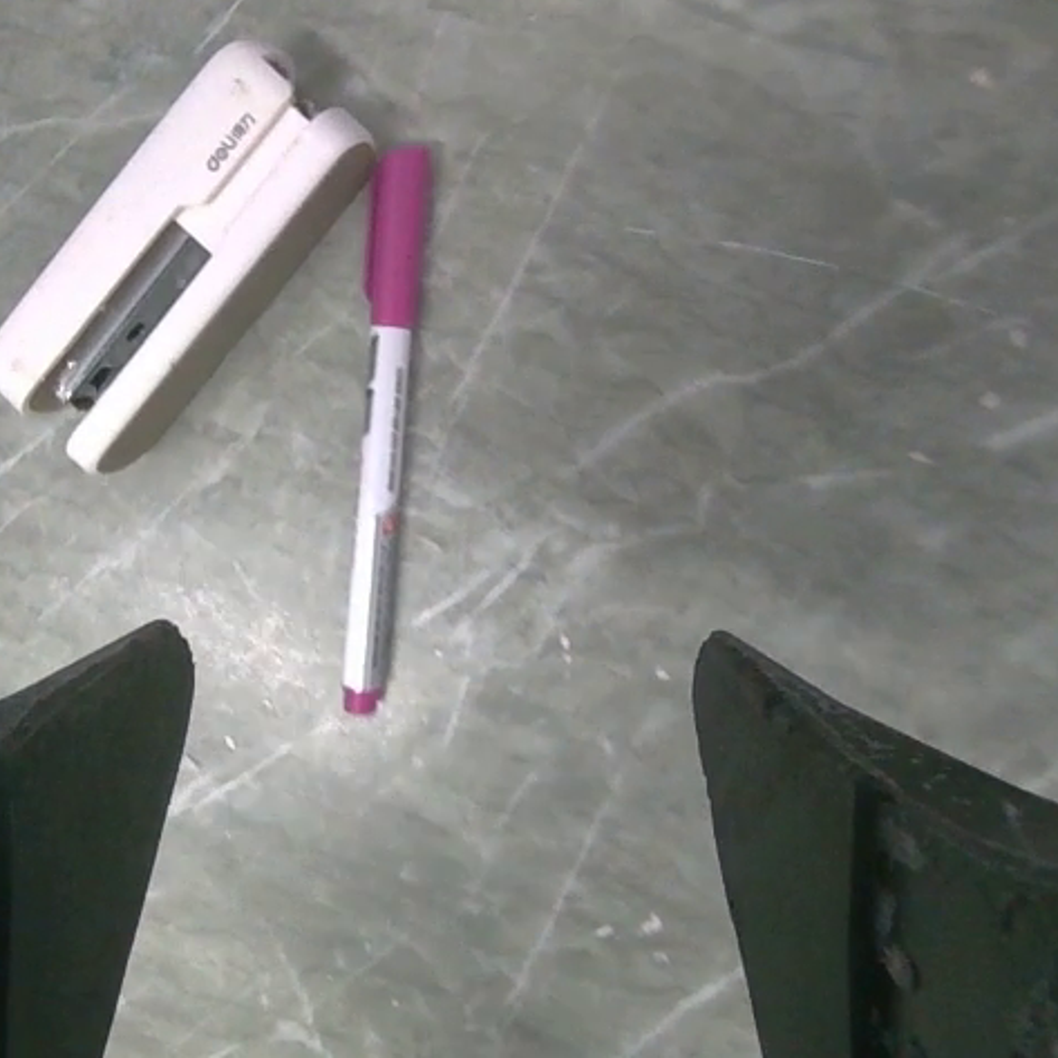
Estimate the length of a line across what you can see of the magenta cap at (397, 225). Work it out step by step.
Real size ~ 4.1 cm
Endpoints: (389, 324), (404, 148)
Apparent size = sqrt((404 - 389)**2 + (324 - 148)**2) = 177 px
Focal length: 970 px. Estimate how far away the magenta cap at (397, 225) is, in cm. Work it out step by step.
Depth = focal length * real size / apparent size = 970 * 4.1 / 177 = 22.5 cm
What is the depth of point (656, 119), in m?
0.23
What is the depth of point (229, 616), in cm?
26.2
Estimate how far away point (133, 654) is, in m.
0.12
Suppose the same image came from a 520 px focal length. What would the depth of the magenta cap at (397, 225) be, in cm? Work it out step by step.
Depth = focal length * real size / apparent size = 520 * 4.1 / 177 = 12.0 cm
